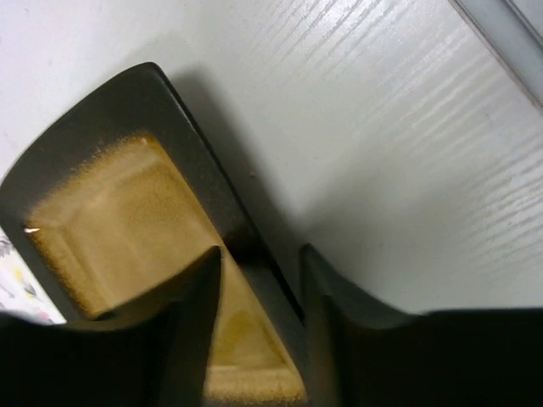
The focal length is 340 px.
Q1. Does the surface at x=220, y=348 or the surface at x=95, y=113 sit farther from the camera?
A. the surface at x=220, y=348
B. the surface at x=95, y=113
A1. A

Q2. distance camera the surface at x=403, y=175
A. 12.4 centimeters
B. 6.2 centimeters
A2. A

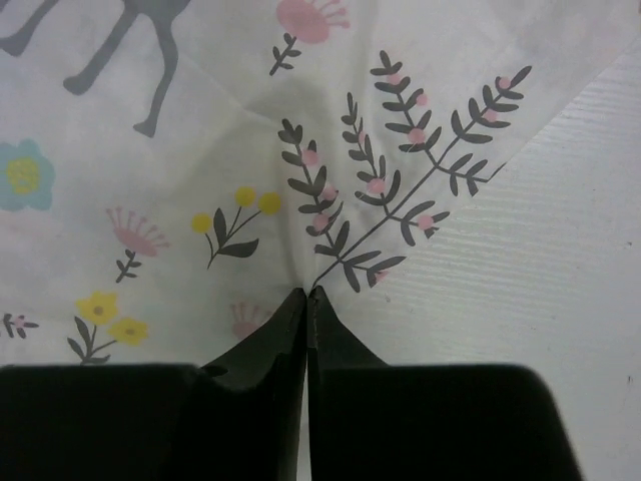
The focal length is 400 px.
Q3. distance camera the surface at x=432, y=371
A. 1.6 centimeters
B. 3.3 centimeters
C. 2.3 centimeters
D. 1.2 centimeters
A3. B

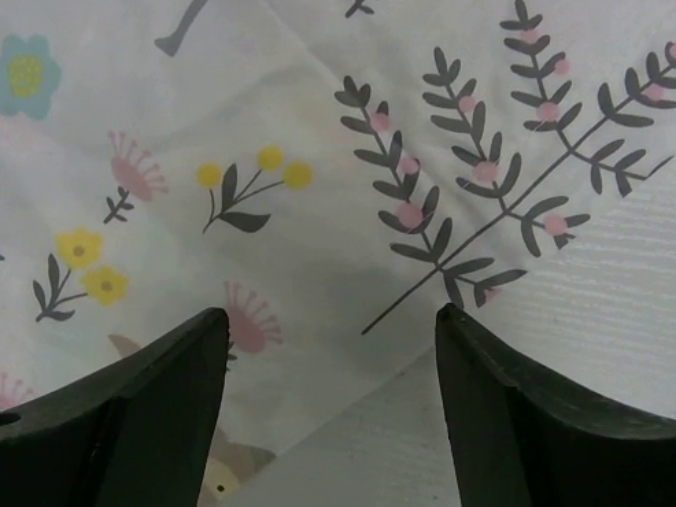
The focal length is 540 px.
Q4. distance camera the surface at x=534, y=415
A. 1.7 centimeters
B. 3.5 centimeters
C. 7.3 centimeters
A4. C

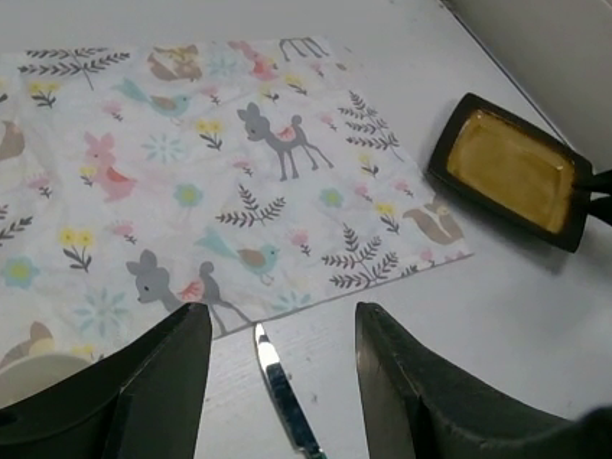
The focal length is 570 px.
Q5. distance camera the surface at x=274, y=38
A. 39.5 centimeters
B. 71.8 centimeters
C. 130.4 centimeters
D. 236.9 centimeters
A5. B

